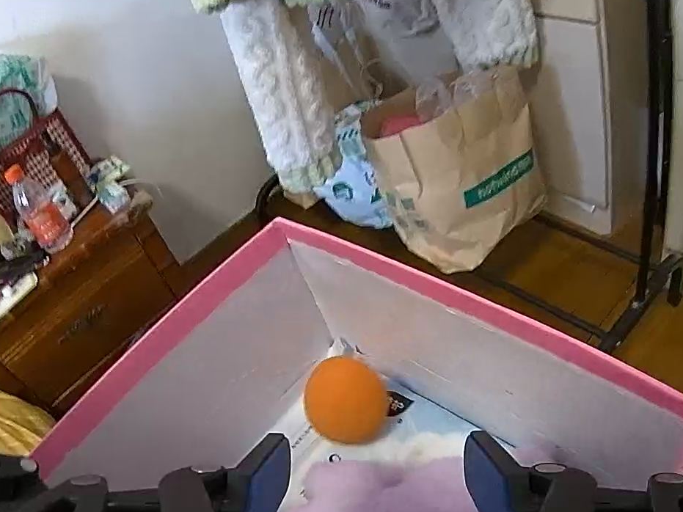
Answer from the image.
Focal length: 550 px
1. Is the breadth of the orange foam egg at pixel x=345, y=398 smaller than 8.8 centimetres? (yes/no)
yes
